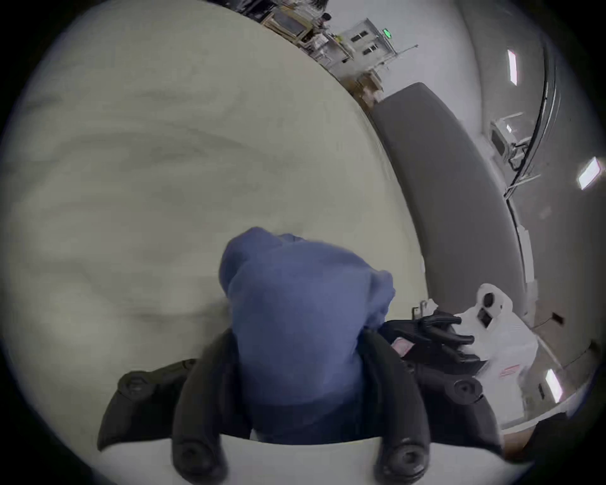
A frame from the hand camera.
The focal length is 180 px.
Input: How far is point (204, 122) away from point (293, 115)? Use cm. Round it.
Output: 18 centimetres
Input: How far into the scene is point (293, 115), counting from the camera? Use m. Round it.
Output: 0.27 metres
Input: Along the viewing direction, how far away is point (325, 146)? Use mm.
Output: 312 millimetres
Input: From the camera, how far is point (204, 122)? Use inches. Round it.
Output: 6 inches
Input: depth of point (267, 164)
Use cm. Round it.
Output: 19 centimetres
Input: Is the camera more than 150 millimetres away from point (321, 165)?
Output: yes
